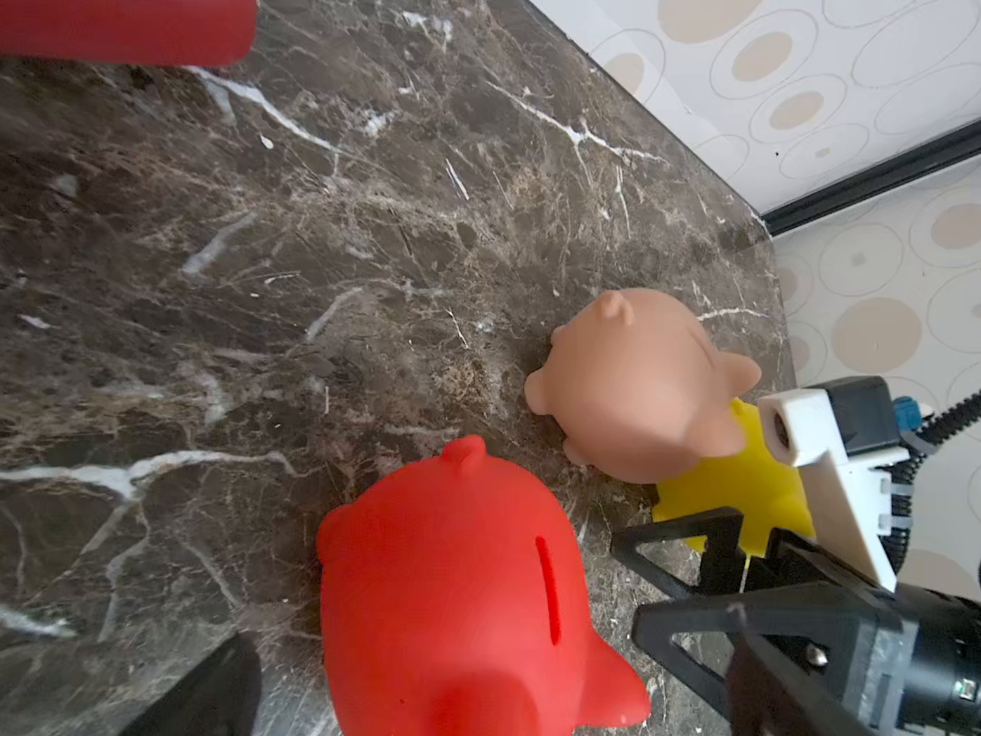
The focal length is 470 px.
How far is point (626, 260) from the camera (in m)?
0.43
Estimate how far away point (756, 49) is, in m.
0.51
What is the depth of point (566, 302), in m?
0.36
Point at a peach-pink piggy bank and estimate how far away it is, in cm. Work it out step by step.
Position in the image: (635, 385)
Edge pixels: (559, 327), (718, 456)
Span in pixels = sqrt((718 - 559)**2 + (456 - 327)**2) = 205 px
Physical span ~ 11.8 cm
Distance = focal length * physical span / span in pixels = 470 * 11.8 / 205 = 27.1 cm
